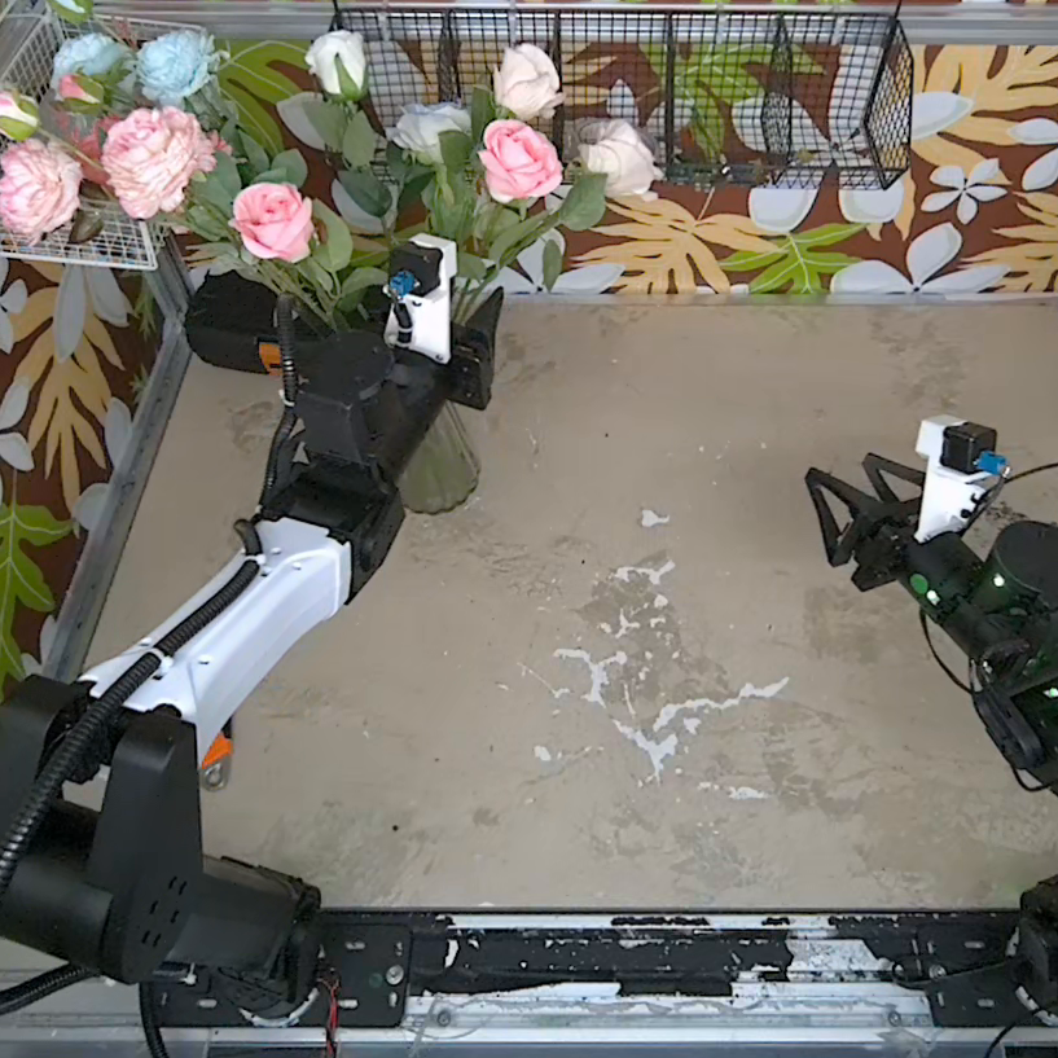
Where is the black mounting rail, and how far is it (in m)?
(343, 967), 0.754 m
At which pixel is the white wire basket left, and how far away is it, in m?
(67, 139), 0.632 m
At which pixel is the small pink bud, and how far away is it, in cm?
(11, 113), 58.3 cm
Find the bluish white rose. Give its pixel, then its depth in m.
(418, 127), 0.814 m
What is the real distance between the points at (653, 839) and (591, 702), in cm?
13.4
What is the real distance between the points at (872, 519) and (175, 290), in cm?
93.2
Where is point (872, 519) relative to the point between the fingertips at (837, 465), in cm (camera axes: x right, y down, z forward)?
0.1, 3.4, -9.3
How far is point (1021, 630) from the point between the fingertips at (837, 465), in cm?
20.9
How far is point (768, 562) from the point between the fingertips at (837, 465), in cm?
22.2
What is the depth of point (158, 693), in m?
0.464
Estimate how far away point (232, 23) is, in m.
0.942
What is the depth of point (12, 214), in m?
0.618
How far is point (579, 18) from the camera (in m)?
0.937
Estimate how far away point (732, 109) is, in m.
1.041
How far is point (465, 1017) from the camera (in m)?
0.744
